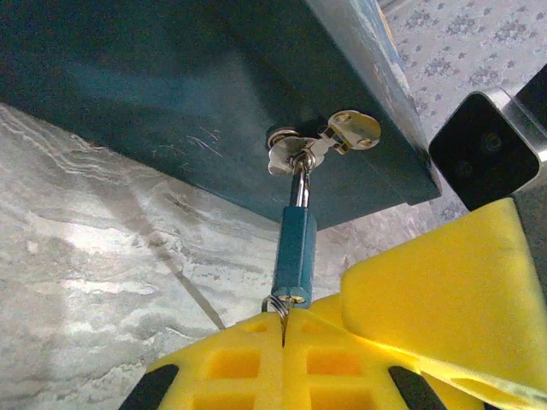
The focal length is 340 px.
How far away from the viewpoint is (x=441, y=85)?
65.9 centimetres

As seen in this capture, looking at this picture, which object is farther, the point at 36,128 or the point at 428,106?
the point at 428,106

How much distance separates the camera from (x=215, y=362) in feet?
0.233

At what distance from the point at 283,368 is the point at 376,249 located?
9.65 inches

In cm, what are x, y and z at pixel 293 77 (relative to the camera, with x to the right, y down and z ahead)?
(0.5, -3.0, 7.9)

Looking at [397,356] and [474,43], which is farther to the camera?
[474,43]

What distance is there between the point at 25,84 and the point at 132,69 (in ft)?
0.085

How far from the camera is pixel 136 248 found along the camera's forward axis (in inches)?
3.98

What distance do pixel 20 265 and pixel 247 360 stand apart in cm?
5.6

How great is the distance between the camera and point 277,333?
76mm

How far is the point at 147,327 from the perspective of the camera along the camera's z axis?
0.096 metres

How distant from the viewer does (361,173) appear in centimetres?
12.8

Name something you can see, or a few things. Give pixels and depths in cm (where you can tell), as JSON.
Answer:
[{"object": "hasp", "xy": [320, 145]}, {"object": "padlock", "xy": [295, 257], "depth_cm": 9.6}]

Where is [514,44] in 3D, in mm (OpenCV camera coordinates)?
(437, -289, 598)

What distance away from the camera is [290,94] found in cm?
9.1

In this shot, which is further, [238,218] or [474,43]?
[474,43]

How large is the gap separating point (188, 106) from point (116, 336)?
2.56 inches

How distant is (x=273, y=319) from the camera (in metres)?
0.084
